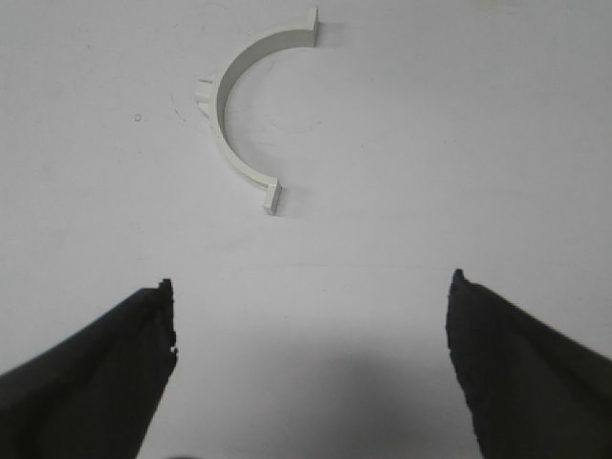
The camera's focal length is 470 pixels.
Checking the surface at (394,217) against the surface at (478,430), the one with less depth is the surface at (478,430).
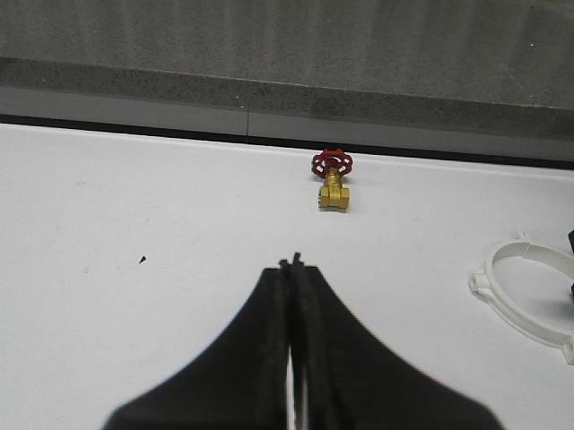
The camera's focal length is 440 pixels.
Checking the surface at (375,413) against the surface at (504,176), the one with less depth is the surface at (375,413).
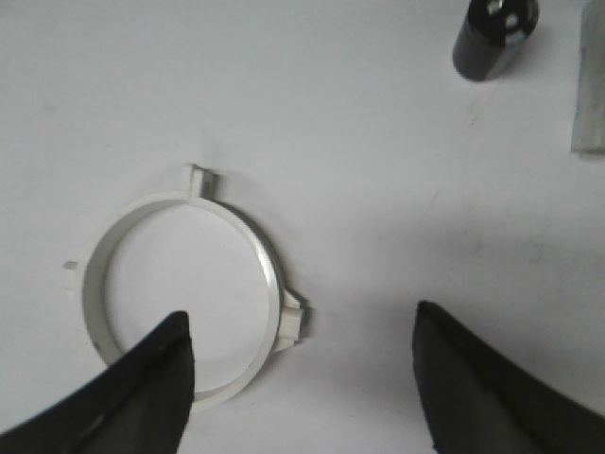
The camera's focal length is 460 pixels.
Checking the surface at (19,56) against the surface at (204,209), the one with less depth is the surface at (204,209).
